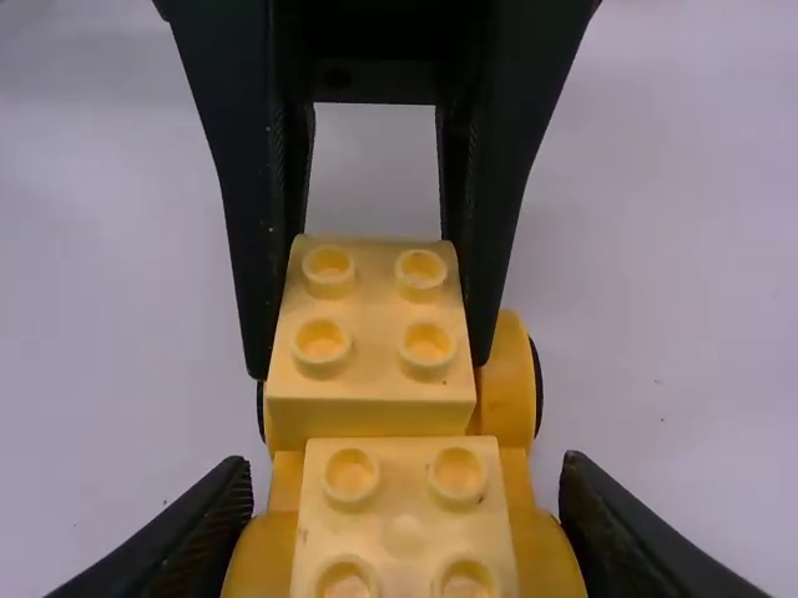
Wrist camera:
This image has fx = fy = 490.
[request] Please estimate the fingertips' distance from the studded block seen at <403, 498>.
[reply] ~2.4 centimetres
